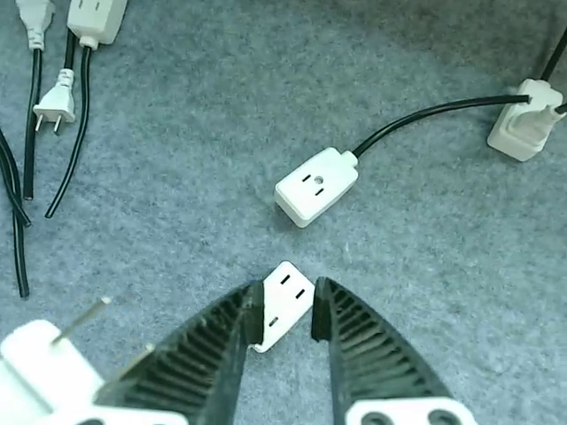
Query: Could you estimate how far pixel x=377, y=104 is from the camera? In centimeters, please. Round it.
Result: 28 cm
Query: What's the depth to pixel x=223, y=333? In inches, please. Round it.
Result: 4 in
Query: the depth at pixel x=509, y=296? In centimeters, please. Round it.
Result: 25 cm
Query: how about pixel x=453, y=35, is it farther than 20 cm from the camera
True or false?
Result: true
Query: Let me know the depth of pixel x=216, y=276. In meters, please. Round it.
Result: 0.25 m
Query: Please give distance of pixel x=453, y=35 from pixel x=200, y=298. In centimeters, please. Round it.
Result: 25 cm
